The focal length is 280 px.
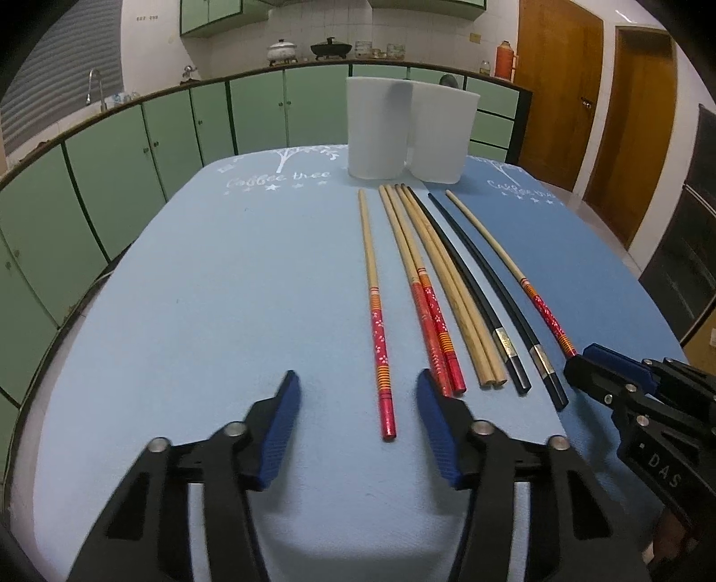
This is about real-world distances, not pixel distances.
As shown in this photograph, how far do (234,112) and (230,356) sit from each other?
2.23 metres

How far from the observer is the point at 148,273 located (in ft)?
0.59

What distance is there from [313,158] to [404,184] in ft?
0.50

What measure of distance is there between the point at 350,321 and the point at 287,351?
0.126 ft

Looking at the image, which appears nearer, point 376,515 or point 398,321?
point 376,515

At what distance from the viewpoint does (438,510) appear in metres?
0.08

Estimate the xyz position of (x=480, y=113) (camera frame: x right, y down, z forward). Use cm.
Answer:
(79.4, -123.5, 133.2)

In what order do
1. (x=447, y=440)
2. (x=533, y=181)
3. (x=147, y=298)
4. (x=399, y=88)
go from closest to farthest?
(x=447, y=440) → (x=147, y=298) → (x=399, y=88) → (x=533, y=181)

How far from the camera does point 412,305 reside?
6.33 inches

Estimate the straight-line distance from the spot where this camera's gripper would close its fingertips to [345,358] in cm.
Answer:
1.1

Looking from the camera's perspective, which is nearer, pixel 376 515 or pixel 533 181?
pixel 376 515

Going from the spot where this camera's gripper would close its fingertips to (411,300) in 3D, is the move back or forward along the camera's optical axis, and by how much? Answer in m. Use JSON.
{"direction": "forward", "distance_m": 0.034}

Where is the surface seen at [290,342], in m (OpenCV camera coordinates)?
(-0.036, 0.020, 0.141)

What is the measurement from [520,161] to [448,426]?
8.832ft

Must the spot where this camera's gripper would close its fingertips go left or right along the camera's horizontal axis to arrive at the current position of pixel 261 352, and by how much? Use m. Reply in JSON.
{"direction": "left", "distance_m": 0.050}

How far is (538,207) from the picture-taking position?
28.3 centimetres

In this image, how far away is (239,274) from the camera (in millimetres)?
177

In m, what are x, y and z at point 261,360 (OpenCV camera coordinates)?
(-0.049, 0.029, 0.133)

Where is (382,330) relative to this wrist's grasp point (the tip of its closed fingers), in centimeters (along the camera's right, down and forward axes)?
(1.3, -2.1, 1.3)

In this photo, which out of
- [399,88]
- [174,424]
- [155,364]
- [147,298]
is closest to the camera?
[174,424]

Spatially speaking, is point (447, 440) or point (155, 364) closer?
point (447, 440)

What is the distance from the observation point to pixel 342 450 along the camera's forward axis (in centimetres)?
10.4

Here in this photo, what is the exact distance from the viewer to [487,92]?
3.952ft

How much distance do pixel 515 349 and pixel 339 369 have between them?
0.332 feet

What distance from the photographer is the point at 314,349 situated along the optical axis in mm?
138

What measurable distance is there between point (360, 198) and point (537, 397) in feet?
0.74

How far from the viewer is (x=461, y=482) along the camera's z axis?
0.06 metres
